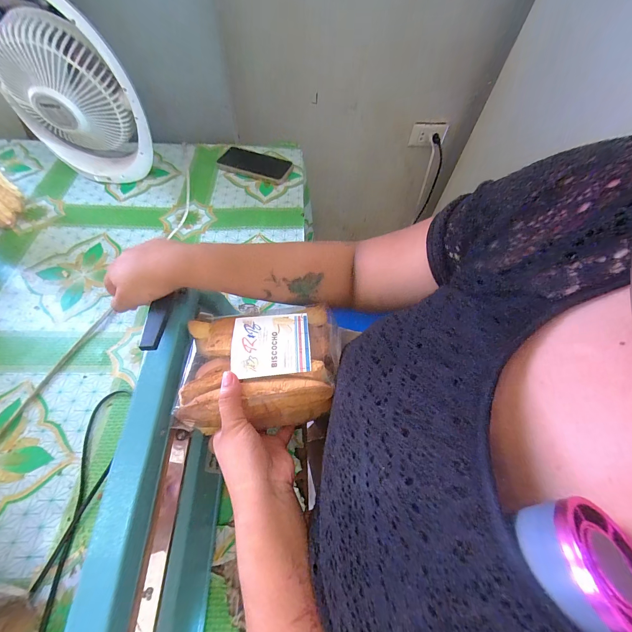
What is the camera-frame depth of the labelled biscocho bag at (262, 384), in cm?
30.4
